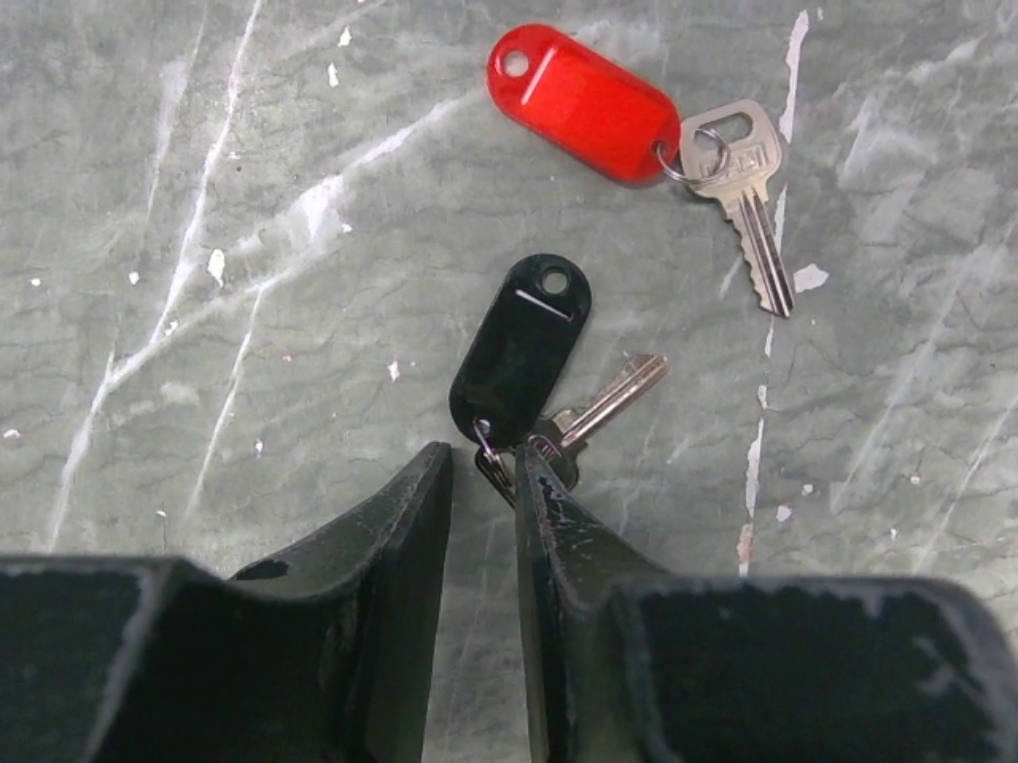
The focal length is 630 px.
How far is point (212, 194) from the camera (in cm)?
14.6
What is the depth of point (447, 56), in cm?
14.6
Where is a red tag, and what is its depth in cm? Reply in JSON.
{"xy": [549, 83], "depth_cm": 14.4}
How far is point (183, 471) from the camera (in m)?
0.152
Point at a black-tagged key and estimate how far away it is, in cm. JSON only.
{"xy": [535, 318], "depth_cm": 15.0}
